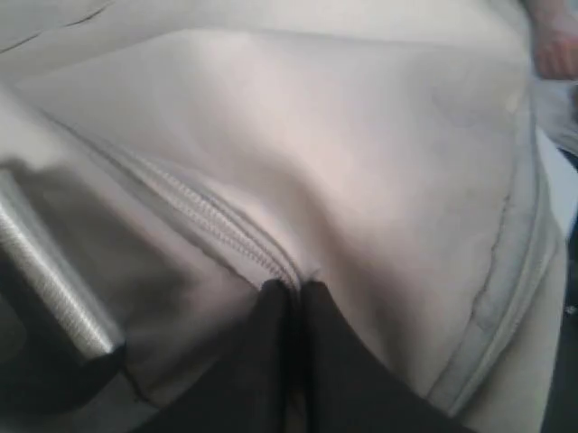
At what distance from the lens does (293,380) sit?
0.113 m

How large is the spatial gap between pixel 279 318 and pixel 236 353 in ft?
0.052

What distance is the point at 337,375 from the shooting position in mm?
74

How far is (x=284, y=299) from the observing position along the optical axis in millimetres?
104

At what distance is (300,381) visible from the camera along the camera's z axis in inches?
4.33

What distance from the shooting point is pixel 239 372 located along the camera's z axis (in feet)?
0.247

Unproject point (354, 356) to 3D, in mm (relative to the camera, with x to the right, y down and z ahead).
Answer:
(12, 29, 80)

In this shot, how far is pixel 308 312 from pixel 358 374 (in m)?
0.025

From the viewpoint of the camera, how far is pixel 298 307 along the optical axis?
4.29 inches

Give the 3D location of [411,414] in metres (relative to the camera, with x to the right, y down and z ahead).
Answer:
(0.017, 0.031, 0.063)

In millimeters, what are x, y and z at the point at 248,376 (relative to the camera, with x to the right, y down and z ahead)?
(-6, 30, 74)

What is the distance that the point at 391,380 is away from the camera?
7.3cm

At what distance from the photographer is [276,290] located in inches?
4.29

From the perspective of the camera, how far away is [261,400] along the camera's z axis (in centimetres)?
6.7
